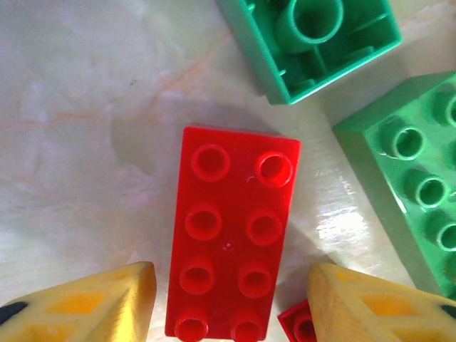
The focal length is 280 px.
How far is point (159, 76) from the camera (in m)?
0.09
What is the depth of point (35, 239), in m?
0.09
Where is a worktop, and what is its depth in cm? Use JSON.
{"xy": [71, 142], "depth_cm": 8.8}
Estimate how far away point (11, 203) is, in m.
0.09
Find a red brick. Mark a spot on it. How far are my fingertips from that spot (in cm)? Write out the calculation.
Where the fingertips would meet: pixel (231, 258), depth: about 9.5 cm
Red brick: pixel (231, 239), depth: about 8.1 cm
Ahead = object depth - fingertip depth = 8.1 - 9.5 = -1.4 cm
Right of the fingertips: about 0.0 cm
Down from the fingertips: about -1.0 cm
Total distance = sqrt(ahead^2 + right^2 + down^2) = sqrt((-1.4)^2 + 0.0^2 + (-1.0)^2) = 1.7 cm
